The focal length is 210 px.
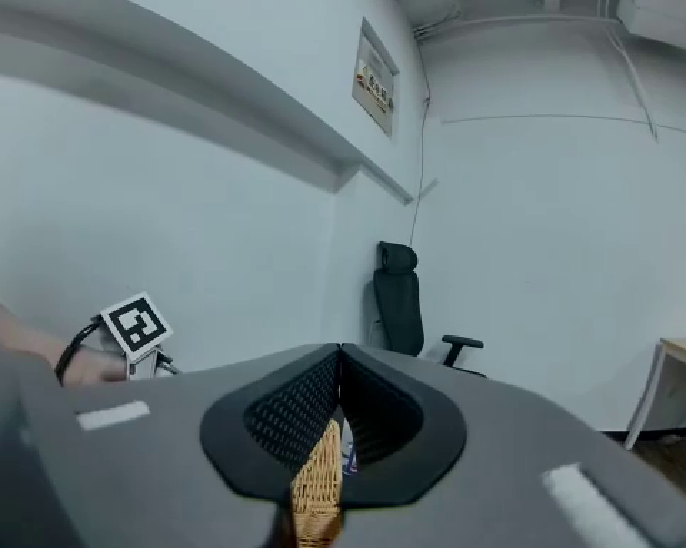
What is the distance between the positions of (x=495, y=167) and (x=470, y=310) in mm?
922

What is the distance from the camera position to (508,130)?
1.00 meters

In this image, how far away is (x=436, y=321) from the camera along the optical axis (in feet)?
4.45

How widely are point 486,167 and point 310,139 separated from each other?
114.9cm

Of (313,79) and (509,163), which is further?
(509,163)

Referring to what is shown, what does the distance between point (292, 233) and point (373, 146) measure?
1.698 ft

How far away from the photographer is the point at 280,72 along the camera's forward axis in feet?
1.31

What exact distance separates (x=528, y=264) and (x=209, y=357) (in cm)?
156.9

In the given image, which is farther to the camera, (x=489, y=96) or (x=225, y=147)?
(x=489, y=96)

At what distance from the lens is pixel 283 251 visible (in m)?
0.75

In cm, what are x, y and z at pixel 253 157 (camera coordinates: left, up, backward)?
(27.9, 35.2, -57.2)

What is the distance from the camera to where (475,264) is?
1211 millimetres

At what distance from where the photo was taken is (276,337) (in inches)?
31.40

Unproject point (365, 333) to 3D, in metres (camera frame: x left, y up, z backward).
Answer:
(-0.117, -0.319, -1.148)

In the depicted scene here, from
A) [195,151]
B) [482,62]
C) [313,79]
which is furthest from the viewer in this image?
[482,62]

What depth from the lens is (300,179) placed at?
2.440 feet

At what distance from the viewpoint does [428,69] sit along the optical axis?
1196mm

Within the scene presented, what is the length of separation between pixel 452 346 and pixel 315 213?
41.72 inches

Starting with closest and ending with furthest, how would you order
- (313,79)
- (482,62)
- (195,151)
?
1. (195,151)
2. (313,79)
3. (482,62)

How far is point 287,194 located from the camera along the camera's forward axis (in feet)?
2.33

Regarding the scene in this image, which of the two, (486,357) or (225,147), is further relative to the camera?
(486,357)

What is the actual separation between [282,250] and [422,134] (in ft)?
4.36

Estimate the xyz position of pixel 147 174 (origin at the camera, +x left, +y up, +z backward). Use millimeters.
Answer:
(454, 211, -359)
